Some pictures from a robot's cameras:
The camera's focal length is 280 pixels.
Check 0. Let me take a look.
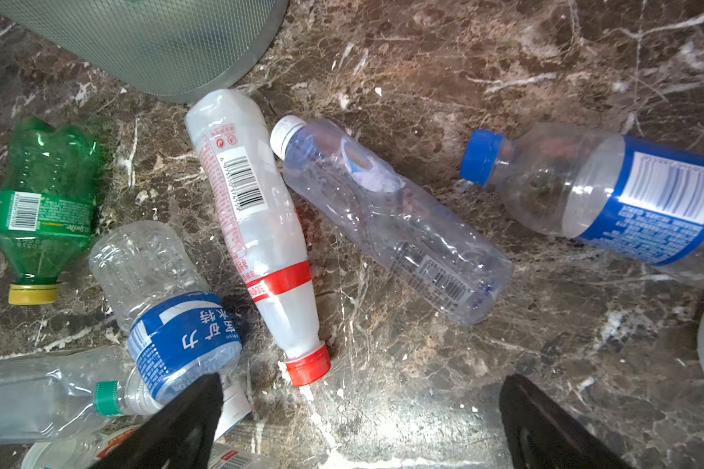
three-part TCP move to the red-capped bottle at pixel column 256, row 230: 6.7 centimetres left, then 0.3 centimetres up, then 10.7 centimetres forward
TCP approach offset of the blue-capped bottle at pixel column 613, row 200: 6.5 centimetres
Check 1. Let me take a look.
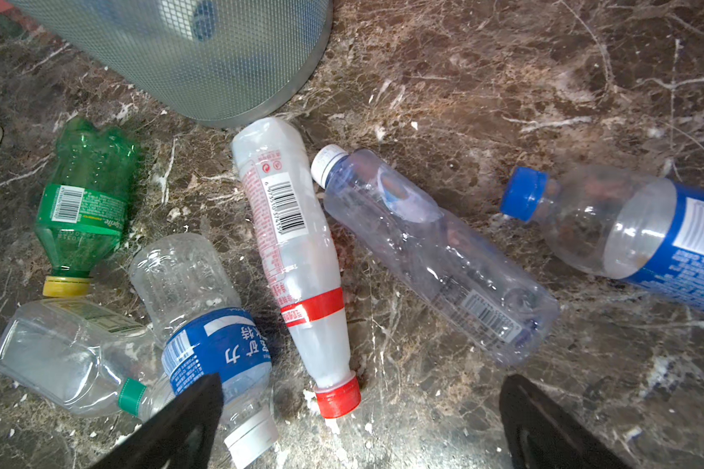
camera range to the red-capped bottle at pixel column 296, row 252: 19.0 centimetres
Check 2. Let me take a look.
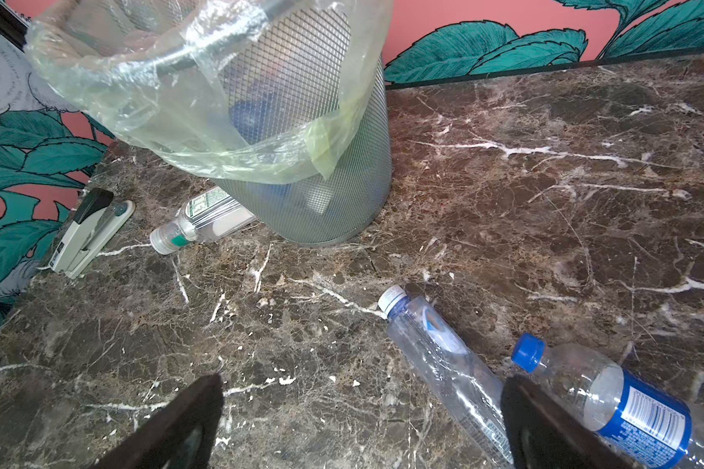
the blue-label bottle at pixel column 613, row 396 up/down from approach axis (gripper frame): 12.0 centimetres down
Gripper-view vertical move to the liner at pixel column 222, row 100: Up
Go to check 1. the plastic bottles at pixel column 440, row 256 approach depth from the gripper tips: 7.9 centimetres
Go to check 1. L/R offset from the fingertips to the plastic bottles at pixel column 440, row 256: 4.9 centimetres right
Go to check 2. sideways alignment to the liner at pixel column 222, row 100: 7.8 centimetres left
